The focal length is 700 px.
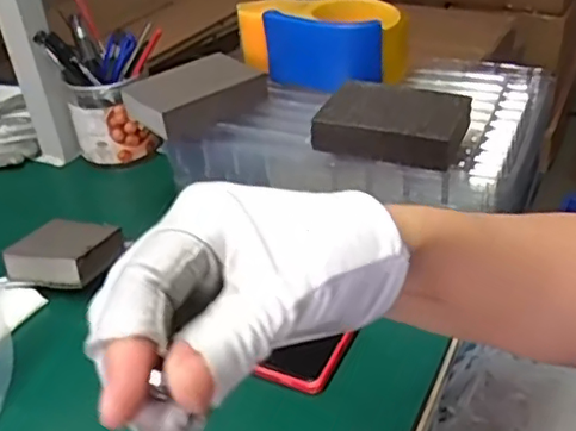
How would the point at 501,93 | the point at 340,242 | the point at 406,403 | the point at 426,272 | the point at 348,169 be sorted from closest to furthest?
the point at 340,242 < the point at 426,272 < the point at 406,403 < the point at 348,169 < the point at 501,93

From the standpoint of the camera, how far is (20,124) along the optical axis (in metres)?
0.762

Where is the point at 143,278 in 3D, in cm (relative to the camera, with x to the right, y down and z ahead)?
(-4.2, 1.8, 20.7)

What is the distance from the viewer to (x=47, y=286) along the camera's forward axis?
1.795ft

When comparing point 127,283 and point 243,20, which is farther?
point 243,20

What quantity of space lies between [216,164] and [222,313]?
377mm

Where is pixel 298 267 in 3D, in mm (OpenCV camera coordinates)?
(4, 17, 227)

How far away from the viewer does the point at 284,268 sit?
8.84 inches

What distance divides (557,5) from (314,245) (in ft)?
7.119

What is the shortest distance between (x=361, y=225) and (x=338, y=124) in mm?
250

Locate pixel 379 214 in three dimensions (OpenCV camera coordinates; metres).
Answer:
(0.034, 0.000, 0.257)

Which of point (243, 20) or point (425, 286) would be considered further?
point (243, 20)

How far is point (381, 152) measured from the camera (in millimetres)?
490

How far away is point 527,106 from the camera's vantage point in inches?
22.58

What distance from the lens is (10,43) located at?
2.117 ft

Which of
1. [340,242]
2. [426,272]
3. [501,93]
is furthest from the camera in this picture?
[501,93]

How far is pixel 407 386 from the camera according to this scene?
424mm

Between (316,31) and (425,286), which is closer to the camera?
(425,286)

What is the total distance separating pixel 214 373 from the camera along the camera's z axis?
0.659 feet

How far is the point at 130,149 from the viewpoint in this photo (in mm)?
689

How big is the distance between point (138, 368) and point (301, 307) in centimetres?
5.4

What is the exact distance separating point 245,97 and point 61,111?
0.207m

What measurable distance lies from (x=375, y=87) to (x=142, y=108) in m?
0.179
